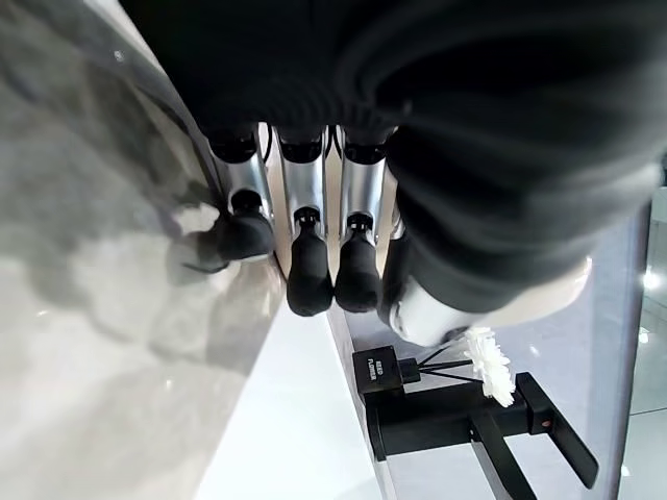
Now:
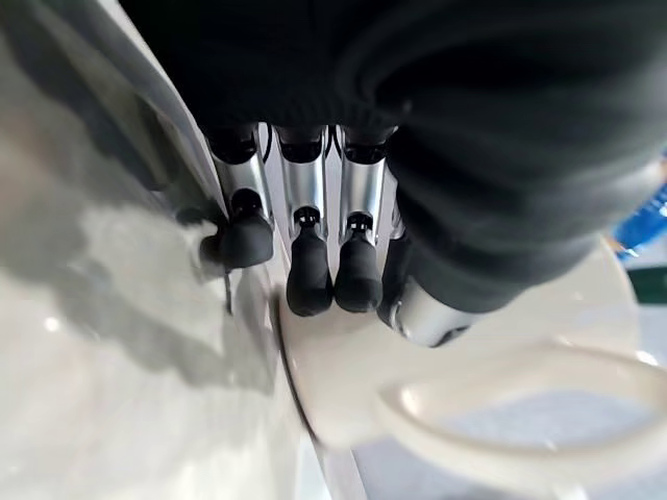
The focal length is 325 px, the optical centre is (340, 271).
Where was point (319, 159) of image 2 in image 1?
on the gripper
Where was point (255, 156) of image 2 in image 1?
on the gripper
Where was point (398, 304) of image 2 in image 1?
on the gripper
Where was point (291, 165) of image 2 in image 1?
on the gripper
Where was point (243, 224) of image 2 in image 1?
on the gripper
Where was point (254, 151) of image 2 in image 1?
on the gripper
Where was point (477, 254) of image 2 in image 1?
on the gripper
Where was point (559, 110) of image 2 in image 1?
on the gripper
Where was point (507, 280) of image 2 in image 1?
on the gripper
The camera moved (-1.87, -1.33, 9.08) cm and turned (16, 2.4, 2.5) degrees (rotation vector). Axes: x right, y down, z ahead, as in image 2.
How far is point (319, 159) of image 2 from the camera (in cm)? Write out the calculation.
Same point in image 1: it moves with the camera, so can't triangulate
Depth ~ 12.6 cm
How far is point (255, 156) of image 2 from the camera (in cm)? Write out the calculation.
Same point in image 1: it moves with the camera, so can't triangulate
Depth ~ 11.4 cm
